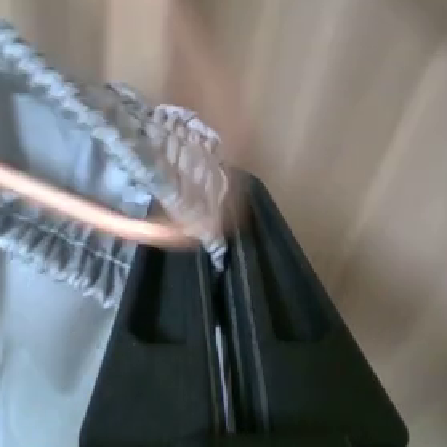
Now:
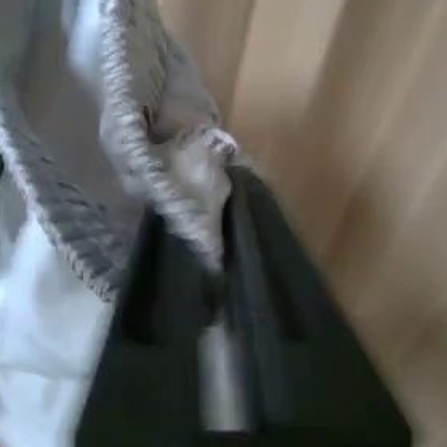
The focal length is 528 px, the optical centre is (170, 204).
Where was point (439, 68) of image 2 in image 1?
[279, 63]
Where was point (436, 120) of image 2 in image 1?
[287, 115]
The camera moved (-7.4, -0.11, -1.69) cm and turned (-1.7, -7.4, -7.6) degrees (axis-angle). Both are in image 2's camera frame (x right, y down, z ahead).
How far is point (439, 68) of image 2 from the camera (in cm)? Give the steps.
Same point in image 1: (279, 63)
Lens distortion: small
Without the rotation = (279, 63) rotated by (1.7, 7.4, 7.6) degrees = (373, 61)
Parallax in x = 373 - 439 = -66 px
Pixels from centre = 373 - 170 = 203 px
Depth = (focal length * move right - pixels from centre * move ahead) / parallax = (528 * (-7.4) - 203 * (-1.69)) / (-66) = (-3907.2 - (-343.07)) / (-66) = -3564.13 / (-66) = 54.0 cm
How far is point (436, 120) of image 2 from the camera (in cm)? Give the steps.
Same point in image 1: (287, 115)
Lens distortion: small
Without the rotation = (287, 115) rotated by (1.7, 7.4, 7.6) degrees = (374, 117)
Parallax in x = 374 - 436 = -62 px
Pixels from centre = 374 - 170 = 204 px
Depth = (focal length * move right - pixels from centre * move ahead) / parallax = (528 * (-7.4) - 204 * (-1.69)) / (-62) = (-3907.2 - (-344.76)) / (-62) = -3562.44 / (-62) = 57.5 cm
